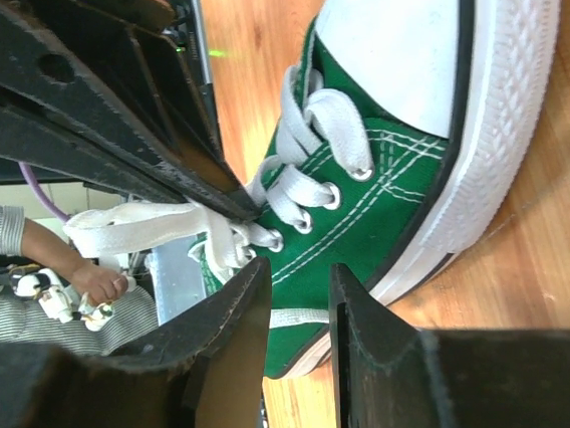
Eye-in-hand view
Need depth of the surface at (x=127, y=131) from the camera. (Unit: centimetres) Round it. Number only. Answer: 13
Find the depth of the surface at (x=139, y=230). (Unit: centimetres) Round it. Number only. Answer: 14
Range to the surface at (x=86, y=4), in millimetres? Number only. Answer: 139
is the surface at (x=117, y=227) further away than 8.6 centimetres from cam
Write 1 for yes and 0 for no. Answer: 1
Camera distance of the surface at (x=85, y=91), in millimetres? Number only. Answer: 124
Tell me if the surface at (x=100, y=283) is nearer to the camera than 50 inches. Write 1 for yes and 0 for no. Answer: 1
